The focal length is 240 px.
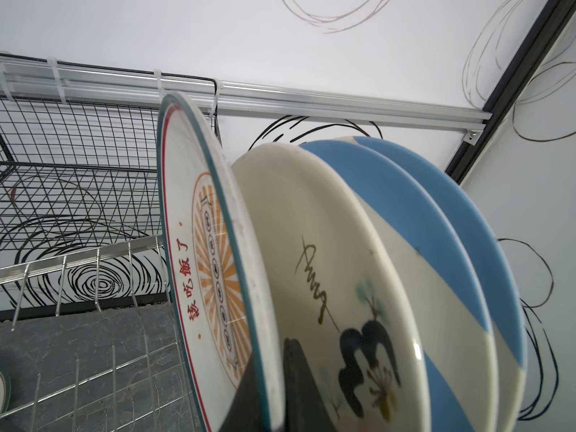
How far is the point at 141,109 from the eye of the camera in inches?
12.31

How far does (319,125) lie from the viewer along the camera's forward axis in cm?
43.0

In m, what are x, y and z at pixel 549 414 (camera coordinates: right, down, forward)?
(0.446, 0.318, 0.440)

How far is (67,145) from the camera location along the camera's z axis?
1.034 ft

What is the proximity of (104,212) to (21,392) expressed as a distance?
0.291m

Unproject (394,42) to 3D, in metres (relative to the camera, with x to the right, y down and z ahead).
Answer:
(0.162, -0.250, 0.378)

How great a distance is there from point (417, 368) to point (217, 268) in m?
0.110

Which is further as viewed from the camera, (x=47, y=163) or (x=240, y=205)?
(x=47, y=163)

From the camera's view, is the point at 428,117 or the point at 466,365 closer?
the point at 466,365

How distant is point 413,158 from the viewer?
0.420 feet

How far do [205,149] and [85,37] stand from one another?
345 mm

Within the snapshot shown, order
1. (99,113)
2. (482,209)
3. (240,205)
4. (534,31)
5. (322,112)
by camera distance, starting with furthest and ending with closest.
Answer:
(482,209) → (534,31) → (322,112) → (99,113) → (240,205)

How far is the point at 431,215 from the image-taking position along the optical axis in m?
0.102

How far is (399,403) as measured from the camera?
77mm

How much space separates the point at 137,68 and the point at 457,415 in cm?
41.9

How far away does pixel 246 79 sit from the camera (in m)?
0.349

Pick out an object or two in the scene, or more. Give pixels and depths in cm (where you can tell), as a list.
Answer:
- whitish painted plate (330, 262)
- orange sunburst plate (206, 262): 15.8 cm

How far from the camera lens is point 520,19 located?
411 mm
